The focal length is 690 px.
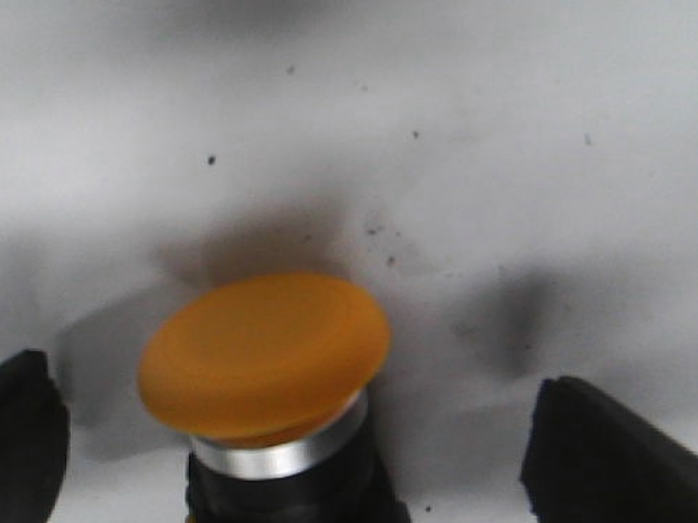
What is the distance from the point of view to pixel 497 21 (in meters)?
0.11

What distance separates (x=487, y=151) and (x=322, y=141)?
0.03 meters

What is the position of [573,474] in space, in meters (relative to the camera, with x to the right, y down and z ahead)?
(0.030, 0.029, 0.096)

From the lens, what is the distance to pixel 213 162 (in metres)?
0.11

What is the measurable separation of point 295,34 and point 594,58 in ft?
0.16

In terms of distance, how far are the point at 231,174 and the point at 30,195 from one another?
3.2 cm

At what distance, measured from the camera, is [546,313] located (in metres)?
0.13

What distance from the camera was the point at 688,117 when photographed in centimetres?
11.9

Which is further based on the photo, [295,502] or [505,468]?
[505,468]

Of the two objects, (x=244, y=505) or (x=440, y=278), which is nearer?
(x=244, y=505)

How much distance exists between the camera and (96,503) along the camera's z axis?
0.13 metres

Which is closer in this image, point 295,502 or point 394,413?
point 295,502

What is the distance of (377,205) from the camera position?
117mm

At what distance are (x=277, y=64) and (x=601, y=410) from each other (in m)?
0.07

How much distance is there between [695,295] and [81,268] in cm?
10.9

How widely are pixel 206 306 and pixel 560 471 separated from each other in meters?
0.06

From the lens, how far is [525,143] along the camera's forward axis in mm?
117

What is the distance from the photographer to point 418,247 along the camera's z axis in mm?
121

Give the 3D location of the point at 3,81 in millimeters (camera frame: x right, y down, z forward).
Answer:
(-53, -27, 103)

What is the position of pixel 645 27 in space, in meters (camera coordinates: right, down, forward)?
(0.047, -0.037, 0.113)

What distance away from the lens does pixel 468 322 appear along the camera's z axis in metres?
0.13
